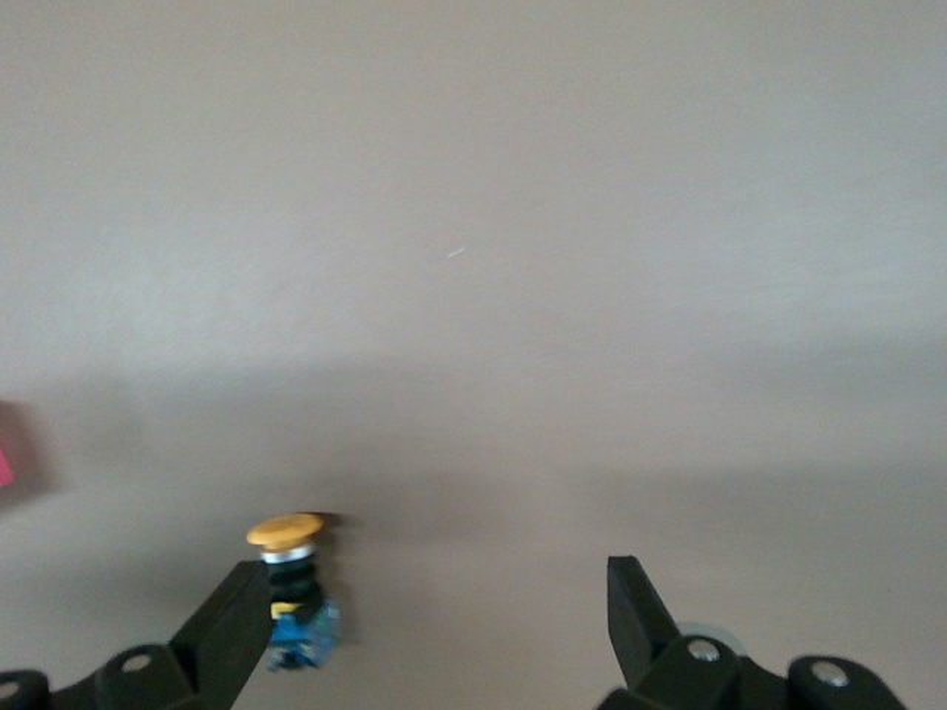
Looking down the gripper's axis, how far ahead of the tips is the button located at (296, 592)? Tell me briefly.
14.7 cm in the pointing direction.
How far above or below the gripper's pointing line does the button located at (296, 592) sit in the in-hand camera? Tell me briefly.
Looks like 9.0 cm down.
Which way should the end effector shift to line up with the button located at (296, 592), left or right? Tell me briefly.
Confirmed: left.
